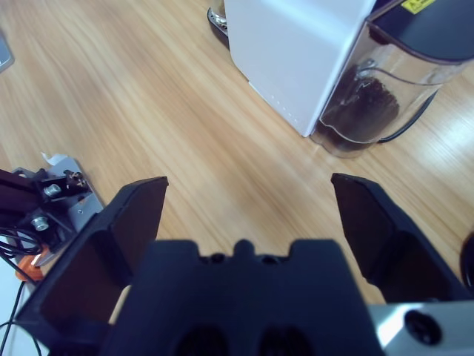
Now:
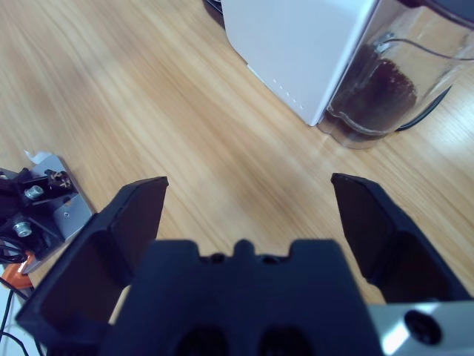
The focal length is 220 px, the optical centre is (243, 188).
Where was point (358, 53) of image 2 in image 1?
[343, 76]
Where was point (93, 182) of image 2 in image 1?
[106, 183]
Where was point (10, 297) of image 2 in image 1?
[20, 289]
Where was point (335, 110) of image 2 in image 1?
[326, 123]
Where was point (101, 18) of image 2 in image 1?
[115, 35]
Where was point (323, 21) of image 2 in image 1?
[314, 50]
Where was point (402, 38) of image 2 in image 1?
[379, 68]
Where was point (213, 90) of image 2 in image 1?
[218, 103]
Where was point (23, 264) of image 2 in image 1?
[37, 257]
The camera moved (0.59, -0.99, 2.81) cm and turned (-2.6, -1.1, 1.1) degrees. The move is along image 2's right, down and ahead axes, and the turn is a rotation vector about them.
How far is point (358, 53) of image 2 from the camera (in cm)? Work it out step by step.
Same point in image 1: (343, 76)
Lens distortion: small
With the camera's turn undone = (343, 76) rotated by (2.6, 1.1, -1.1) degrees = (348, 60)
Disparity in x = 348 - 358 = -10 px
Pixels from centre = 348 - 243 = 105 px
Depth = (focal length * move right - pixels from centre * move ahead) / disparity = (220 * 0.59 - 105 * 2.81) / (-10) = (129.8 - 295.05) / (-10) = -165.25 / (-10) = 16.5 cm
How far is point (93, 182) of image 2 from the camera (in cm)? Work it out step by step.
Same point in image 1: (106, 183)
Lens distortion: small
With the camera's turn undone = (106, 183) rotated by (2.6, 1.1, -1.1) degrees = (111, 176)
Disparity in x = 111 - 93 = 18 px
Pixels from centre = 111 - 243 = -132 px
Depth = (focal length * move right - pixels from centre * move ahead) / disparity = (220 * 0.59 - (-132) * 2.81) / 18 = (129.8 - (-370.92)) / 18 = 500.72 / 18 = 27.8 cm
